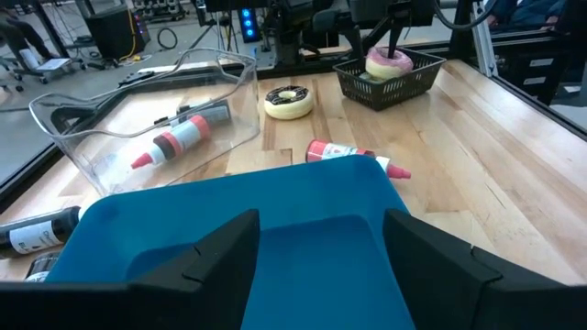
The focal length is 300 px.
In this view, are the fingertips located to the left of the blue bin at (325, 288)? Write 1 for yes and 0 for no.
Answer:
1
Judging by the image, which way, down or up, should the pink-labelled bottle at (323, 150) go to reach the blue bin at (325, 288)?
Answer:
down
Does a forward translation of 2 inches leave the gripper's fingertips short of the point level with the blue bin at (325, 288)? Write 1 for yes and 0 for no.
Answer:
1
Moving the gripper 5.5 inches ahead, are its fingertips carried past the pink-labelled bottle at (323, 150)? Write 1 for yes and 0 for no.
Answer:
0
